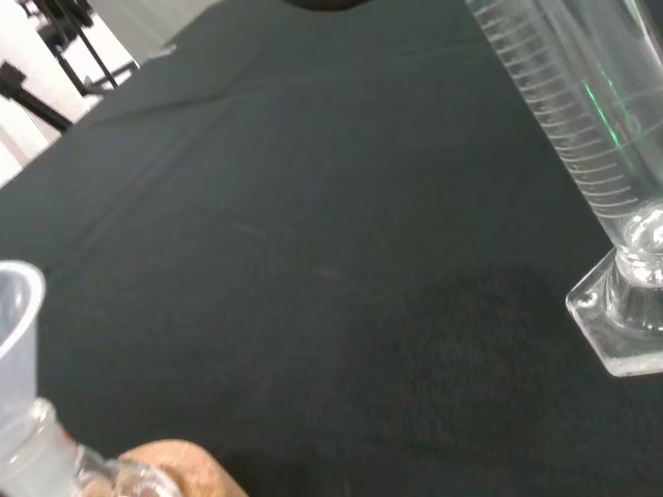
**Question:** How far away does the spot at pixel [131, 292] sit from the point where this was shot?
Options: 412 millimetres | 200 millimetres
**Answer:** 412 millimetres

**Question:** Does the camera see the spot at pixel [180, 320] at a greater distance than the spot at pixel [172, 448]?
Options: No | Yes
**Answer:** Yes

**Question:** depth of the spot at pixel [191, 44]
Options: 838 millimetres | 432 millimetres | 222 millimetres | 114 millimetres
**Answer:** 838 millimetres

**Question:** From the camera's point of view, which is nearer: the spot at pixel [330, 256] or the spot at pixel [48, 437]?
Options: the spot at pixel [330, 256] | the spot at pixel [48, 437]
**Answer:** the spot at pixel [48, 437]

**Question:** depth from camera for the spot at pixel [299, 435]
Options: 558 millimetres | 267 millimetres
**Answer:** 267 millimetres

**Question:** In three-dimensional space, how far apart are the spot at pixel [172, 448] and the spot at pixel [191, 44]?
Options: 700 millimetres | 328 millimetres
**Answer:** 700 millimetres

